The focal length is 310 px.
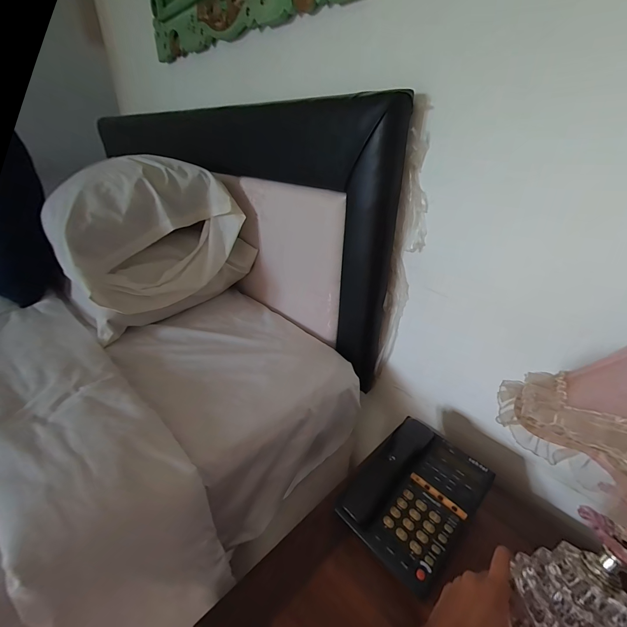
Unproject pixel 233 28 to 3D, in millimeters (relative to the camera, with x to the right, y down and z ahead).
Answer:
(-179, -640, 693)

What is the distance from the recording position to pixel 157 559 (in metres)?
0.389

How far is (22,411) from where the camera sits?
0.467m

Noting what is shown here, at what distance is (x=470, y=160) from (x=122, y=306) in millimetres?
717

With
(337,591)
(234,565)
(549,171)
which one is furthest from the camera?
(234,565)

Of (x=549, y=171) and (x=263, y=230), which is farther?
(x=263, y=230)

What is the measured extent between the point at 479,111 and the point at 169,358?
0.693m

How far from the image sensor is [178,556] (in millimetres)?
410

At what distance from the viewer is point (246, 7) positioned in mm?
640

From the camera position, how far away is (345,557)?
1.468 ft

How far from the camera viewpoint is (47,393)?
492 millimetres

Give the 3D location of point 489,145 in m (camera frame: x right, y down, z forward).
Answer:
(0.285, -0.273, 0.500)

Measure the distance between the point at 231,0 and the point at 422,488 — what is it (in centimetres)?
103.6

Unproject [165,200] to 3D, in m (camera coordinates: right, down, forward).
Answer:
(-0.358, -0.272, 0.744)

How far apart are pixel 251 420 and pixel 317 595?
25.0cm

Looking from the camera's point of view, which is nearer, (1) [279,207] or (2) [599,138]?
(2) [599,138]

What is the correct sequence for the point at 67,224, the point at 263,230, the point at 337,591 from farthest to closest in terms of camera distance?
the point at 263,230 > the point at 67,224 > the point at 337,591

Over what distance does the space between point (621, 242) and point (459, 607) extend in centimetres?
53.6

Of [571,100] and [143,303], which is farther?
[143,303]

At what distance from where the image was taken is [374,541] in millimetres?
455

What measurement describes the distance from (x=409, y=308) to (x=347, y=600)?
48.2 cm

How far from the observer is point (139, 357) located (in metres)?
0.589

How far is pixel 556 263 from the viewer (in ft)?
1.703
